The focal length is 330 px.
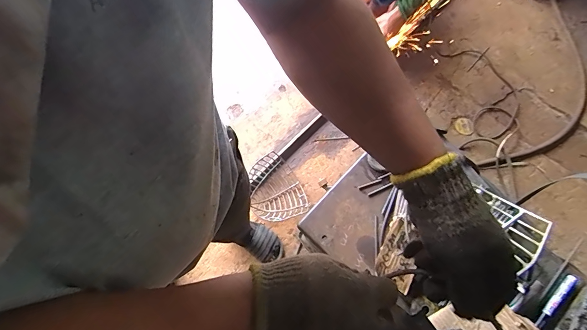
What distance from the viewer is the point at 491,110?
1312mm

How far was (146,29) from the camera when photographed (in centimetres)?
17.0

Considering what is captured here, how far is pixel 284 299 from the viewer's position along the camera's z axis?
0.882 ft

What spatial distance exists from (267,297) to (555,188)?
1.351m

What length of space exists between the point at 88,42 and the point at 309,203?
1.069 meters

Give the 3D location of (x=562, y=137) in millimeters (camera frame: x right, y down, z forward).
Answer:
(1018, -104, 1263)

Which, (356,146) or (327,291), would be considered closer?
(327,291)

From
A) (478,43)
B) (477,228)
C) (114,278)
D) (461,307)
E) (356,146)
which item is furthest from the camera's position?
(478,43)

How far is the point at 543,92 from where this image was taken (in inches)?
51.85

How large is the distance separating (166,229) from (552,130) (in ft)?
4.889

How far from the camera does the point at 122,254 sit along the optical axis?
24.4 centimetres

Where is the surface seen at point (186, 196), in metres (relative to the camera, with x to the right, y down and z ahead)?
(-0.085, 0.025, 0.266)

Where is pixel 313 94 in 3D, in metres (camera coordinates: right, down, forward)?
(0.020, -0.071, 0.333)

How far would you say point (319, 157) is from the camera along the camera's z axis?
129.0 cm

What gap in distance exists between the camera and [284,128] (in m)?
1.344

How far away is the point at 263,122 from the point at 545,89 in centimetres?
112.5

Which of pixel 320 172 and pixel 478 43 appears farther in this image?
pixel 478 43

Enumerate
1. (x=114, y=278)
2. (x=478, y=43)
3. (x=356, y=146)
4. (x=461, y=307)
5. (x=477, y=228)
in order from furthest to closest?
(x=478, y=43) → (x=356, y=146) → (x=461, y=307) → (x=477, y=228) → (x=114, y=278)

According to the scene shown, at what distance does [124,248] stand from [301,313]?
0.146 metres

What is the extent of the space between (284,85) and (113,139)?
1.235m

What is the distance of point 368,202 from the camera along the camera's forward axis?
711 millimetres

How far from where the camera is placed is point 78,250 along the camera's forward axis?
0.732 ft

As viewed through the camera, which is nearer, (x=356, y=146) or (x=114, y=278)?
(x=114, y=278)
